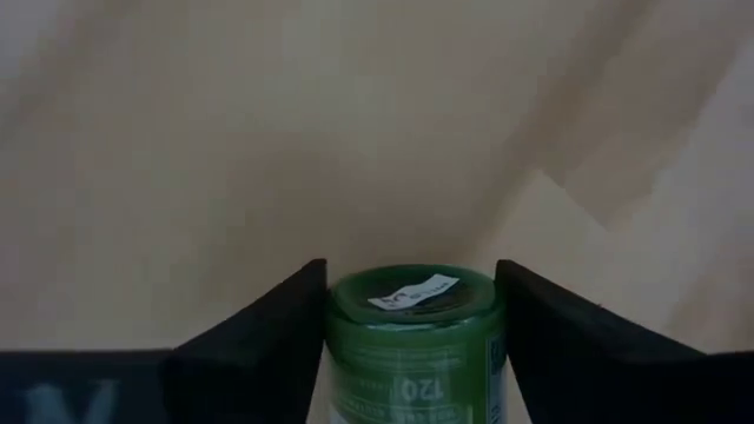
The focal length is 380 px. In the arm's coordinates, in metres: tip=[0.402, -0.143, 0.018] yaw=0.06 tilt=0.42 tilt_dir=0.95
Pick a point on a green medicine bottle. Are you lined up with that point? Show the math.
Green medicine bottle: pixel (411, 342)
Spot straight below the gripper: (414, 282)
Gap right in the picture ≈ -0.011 m
Gap up in the picture ≈ -0.006 m
Picture right, in the arm's axes = (cos(yaw), sin(yaw)) = (cos(0.06), sin(0.06)) = (0.998, 0.060)
Picture up, in the arm's axes = (-sin(yaw), cos(yaw)) = (-0.060, 0.998)
Move = gap right × picture right + gap up × picture up = -0.011 × (0.998, 0.060) + (-0.006) × (-0.060, 0.998) = (-0.011, -0.007) m
New position = tip + move = (0.402, -0.143) + (-0.011, -0.007) = (0.391, -0.150) m
Length of the move = √((-0.011)² + (-0.007)²) = 0.013 m
Lined up (within 0.02 m)? 0.013 < 0.02, so yes
